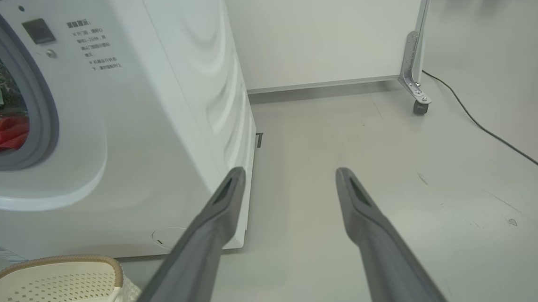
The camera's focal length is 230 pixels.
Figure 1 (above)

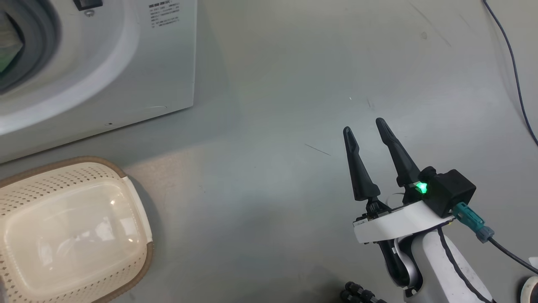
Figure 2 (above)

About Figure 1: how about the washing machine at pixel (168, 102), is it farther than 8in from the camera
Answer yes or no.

Yes

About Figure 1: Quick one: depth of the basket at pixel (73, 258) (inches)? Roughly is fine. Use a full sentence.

Looking through the camera, the basket at pixel (73, 258) is about 16in away.

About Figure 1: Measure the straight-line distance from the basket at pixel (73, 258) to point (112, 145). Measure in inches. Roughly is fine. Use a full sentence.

The distance separating the basket at pixel (73, 258) and point (112, 145) is roughly 11in.

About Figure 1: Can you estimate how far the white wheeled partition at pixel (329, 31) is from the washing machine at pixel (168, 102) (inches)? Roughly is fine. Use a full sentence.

The segment joining the washing machine at pixel (168, 102) and the white wheeled partition at pixel (329, 31) has a length of 29in.

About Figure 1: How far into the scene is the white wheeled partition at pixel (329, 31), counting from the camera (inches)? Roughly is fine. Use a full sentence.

The white wheeled partition at pixel (329, 31) is at a depth of 33in.

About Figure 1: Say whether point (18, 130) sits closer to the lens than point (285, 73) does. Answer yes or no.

Yes

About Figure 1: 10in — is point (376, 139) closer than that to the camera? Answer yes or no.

No

